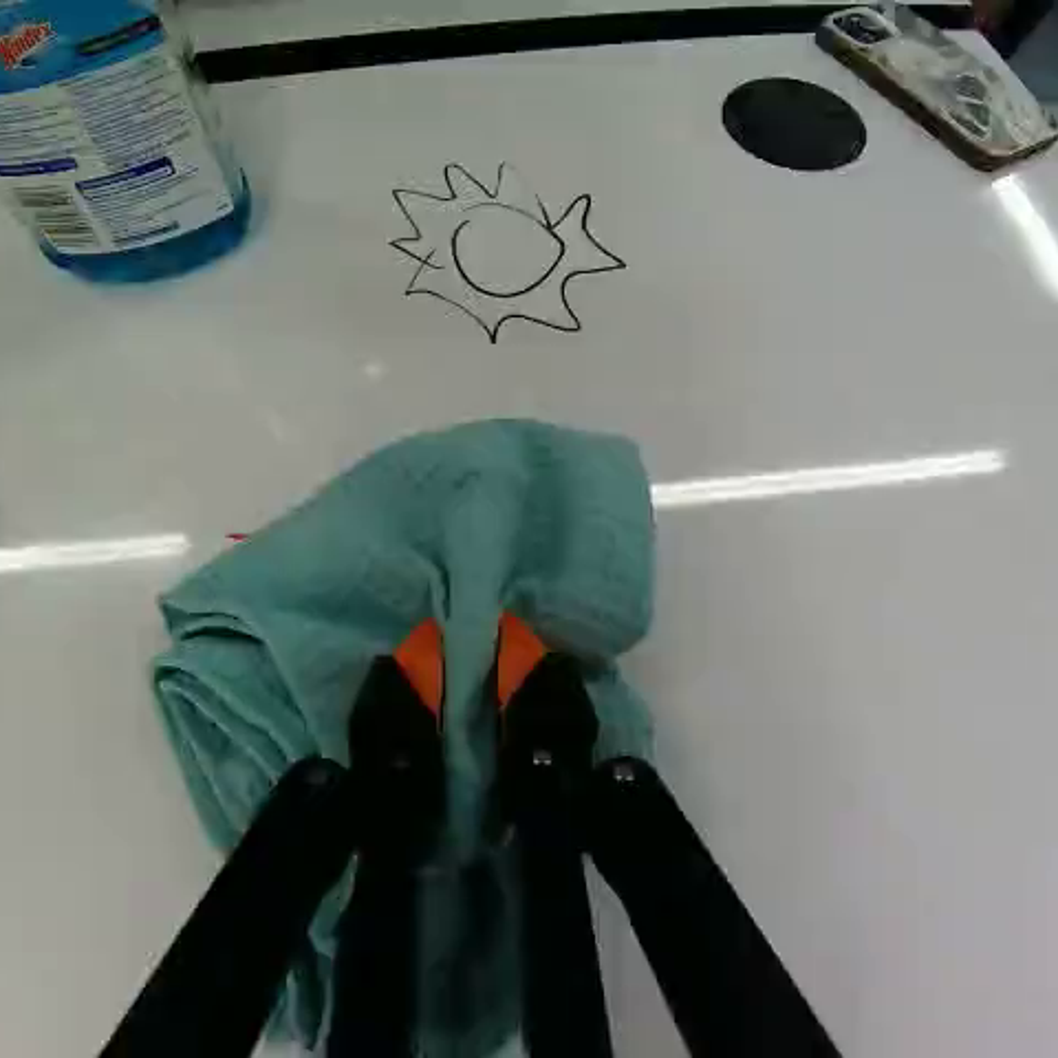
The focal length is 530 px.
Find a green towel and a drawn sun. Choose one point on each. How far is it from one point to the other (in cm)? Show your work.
Green towel: at (461, 523), depth ≈ 15.3 cm
Drawn sun: at (492, 254), depth ≈ 29.2 cm
Difference in the image plane ≈ 15.7 cm
Depth difference = 29.2 − 15.3 = 13.9 cm
Total distance = √(difference in the image plane² + depth difference²) = √(15.7² + 13.9²) = 21.0 cm
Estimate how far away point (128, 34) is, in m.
0.198
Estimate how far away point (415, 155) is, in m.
0.320
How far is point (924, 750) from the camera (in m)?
0.203
